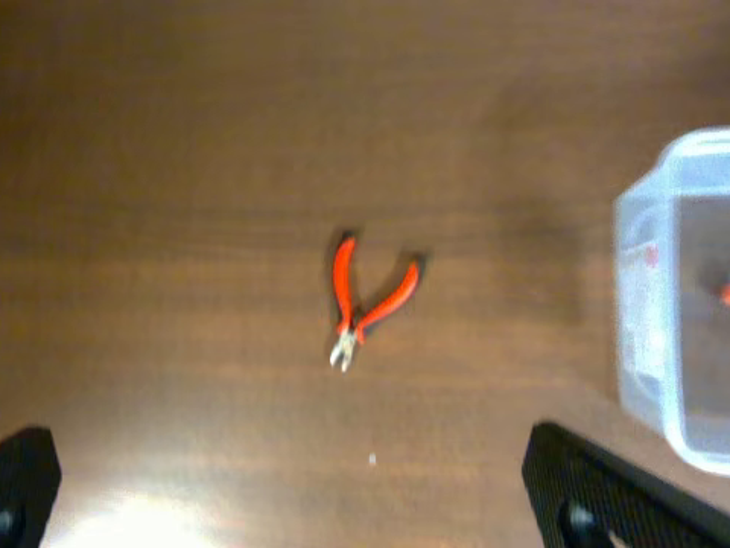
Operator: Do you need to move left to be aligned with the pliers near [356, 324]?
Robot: nope
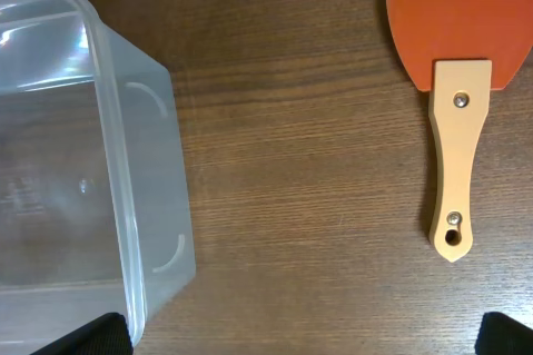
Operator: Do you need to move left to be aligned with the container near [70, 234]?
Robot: yep
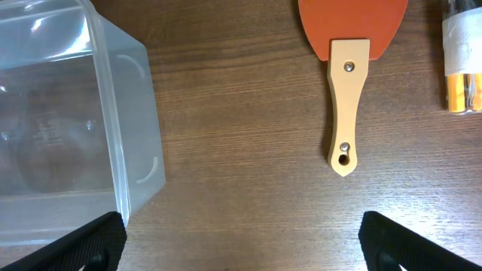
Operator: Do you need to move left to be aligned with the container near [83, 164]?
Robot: yep
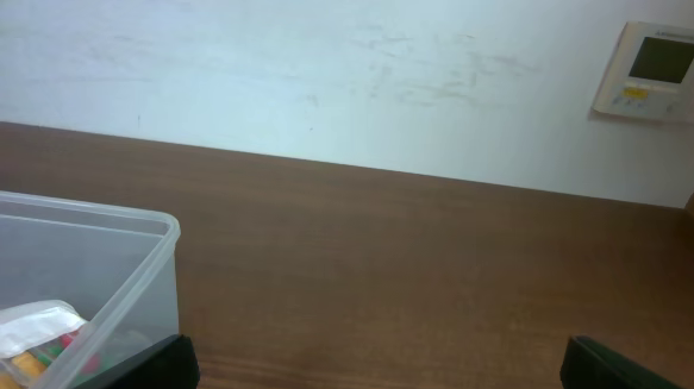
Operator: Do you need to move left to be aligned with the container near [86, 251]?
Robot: yep
